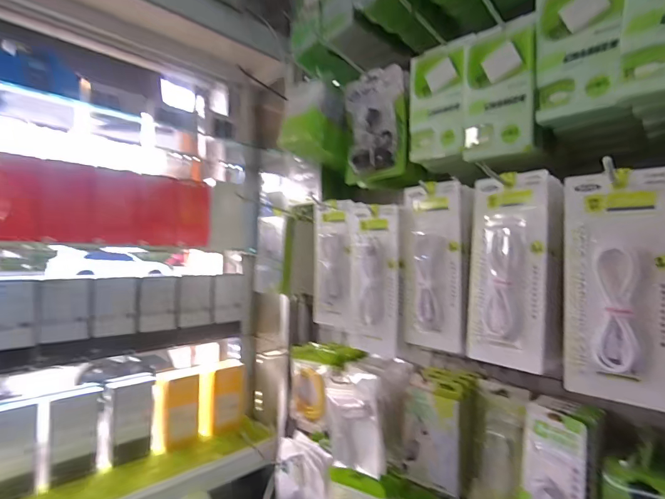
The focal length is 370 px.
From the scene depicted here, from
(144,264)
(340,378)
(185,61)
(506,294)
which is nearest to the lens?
(506,294)

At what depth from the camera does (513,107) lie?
0.450 m

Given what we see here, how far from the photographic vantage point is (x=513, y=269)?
396 millimetres

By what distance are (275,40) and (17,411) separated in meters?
0.978

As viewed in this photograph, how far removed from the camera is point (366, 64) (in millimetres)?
750

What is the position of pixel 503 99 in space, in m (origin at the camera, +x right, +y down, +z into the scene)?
(0.210, -0.184, 0.458)

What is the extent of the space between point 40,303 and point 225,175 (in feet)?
1.999

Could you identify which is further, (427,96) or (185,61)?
(185,61)

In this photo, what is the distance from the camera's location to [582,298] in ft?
1.179

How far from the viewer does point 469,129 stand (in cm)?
49.1

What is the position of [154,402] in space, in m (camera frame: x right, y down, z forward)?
(-0.433, 0.372, 0.911)

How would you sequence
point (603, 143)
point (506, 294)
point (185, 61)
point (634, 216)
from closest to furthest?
point (634, 216) → point (506, 294) → point (603, 143) → point (185, 61)

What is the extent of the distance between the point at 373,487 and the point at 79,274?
0.723 m

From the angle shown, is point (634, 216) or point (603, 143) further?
point (603, 143)

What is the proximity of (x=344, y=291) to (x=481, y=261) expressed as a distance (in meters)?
0.232

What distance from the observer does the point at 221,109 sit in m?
1.289

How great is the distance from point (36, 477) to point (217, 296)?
0.517 meters

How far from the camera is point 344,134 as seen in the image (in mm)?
680

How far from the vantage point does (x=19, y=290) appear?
0.721 metres

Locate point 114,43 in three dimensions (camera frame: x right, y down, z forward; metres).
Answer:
(-0.656, -0.621, 1.127)

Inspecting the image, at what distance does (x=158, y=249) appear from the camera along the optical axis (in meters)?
0.911

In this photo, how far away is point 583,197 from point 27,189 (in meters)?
0.911

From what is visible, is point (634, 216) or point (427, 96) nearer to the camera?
point (634, 216)
